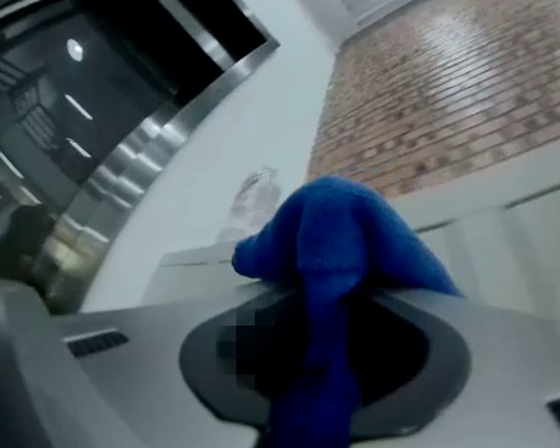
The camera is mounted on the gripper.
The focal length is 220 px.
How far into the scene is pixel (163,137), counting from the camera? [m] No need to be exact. 0.59 m
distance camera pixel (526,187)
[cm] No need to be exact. 7 cm
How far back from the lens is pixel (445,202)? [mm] 108 mm
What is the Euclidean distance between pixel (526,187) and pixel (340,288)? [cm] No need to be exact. 11 cm
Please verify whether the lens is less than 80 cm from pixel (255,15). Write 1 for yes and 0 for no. 0
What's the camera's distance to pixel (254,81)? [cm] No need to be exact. 97 cm
